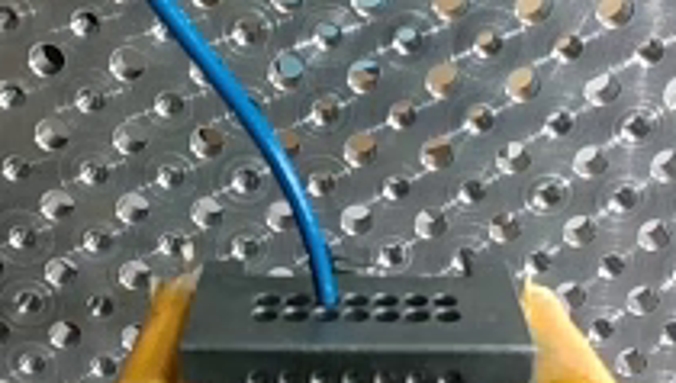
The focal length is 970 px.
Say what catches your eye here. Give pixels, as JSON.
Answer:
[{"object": "connector", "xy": [358, 326]}]

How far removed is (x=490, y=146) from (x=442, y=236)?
0.03 meters

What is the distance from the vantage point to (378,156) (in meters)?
0.26

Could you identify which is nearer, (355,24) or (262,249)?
(355,24)

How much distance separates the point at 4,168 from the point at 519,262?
0.14m

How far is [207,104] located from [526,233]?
0.09 m

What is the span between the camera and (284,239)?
0.27 metres

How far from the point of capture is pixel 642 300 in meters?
0.28

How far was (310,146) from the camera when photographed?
10.04 inches

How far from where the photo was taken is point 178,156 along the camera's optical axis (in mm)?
257

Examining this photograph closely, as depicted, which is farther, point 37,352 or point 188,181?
point 37,352

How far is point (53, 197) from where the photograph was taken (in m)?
0.27

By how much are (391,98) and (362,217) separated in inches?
1.43

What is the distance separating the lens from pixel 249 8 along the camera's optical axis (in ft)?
0.79

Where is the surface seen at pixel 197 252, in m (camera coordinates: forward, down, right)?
(0.268, 0.017, -0.039)

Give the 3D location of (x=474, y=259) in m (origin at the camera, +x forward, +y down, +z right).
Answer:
(0.269, 0.019, 0.038)

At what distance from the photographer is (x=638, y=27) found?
0.793 ft
